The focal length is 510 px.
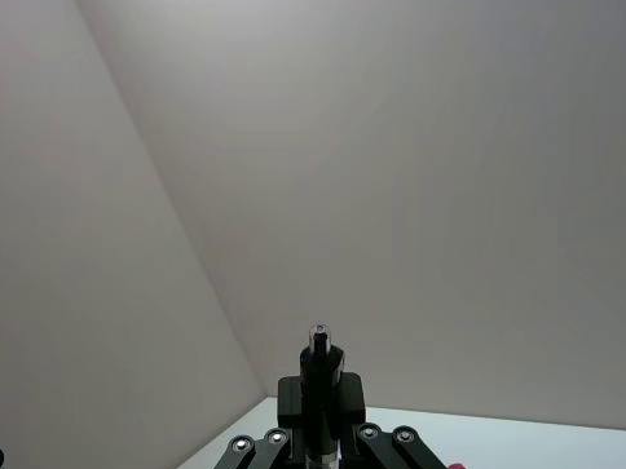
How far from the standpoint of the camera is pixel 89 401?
76.3 centimetres

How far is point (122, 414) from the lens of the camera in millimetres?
795

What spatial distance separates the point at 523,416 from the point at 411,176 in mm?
334

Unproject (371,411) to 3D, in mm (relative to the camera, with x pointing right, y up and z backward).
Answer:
(94, -285, -816)

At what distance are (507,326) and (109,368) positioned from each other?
1.929 ft

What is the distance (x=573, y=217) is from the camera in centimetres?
49.7

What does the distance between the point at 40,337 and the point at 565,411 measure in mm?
703

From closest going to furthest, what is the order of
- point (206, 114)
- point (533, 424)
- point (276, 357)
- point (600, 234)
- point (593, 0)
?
point (593, 0)
point (600, 234)
point (533, 424)
point (206, 114)
point (276, 357)

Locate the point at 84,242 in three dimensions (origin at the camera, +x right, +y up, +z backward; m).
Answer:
(-0.354, -0.012, -0.783)

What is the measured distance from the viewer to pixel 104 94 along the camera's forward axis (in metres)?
0.834

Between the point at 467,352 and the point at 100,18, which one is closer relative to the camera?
the point at 467,352

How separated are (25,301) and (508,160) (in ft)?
2.174

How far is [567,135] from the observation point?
469 millimetres

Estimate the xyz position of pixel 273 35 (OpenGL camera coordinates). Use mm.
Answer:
(-49, 247, -631)

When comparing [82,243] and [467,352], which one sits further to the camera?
[82,243]

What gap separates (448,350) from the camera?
67.3 cm

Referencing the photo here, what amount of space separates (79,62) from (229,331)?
531 mm

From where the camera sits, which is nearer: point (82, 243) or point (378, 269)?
point (378, 269)

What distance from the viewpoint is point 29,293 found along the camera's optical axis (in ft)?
2.361

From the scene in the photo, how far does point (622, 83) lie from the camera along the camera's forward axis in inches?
16.69

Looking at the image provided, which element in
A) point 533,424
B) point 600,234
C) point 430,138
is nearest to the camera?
point 600,234

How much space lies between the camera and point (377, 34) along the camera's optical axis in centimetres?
54.6

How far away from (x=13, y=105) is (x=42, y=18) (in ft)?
0.504
